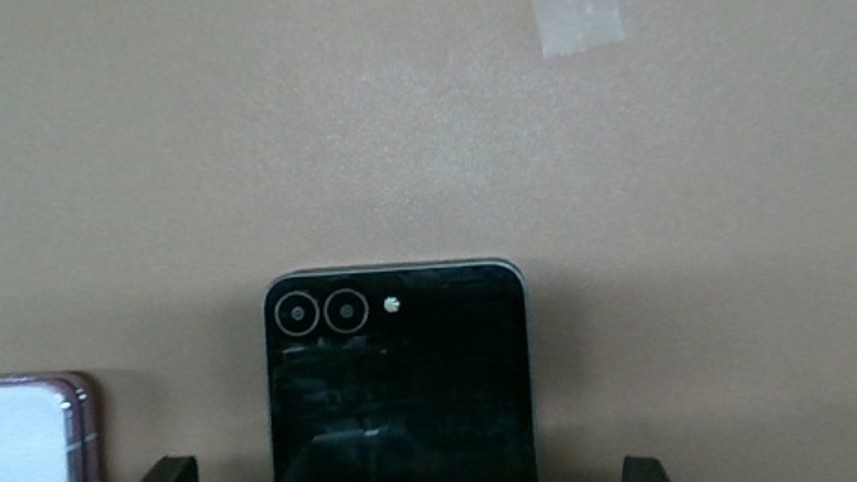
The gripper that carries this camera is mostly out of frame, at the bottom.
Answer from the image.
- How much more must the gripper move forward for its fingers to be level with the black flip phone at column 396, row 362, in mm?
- Approx. 20 mm
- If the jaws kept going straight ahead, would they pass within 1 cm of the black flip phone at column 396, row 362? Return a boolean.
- False
